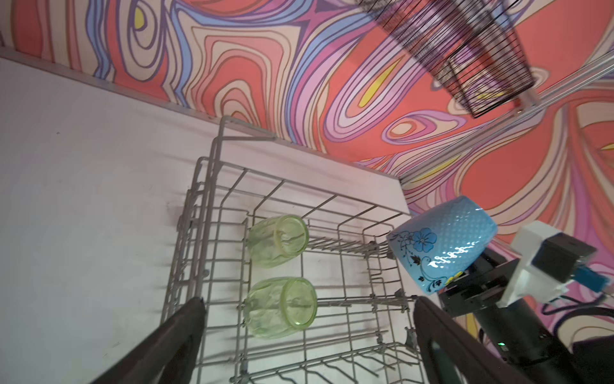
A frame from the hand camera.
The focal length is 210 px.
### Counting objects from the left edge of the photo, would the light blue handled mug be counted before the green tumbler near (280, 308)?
No.

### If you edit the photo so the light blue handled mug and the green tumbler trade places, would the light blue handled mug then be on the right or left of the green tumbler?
Left.

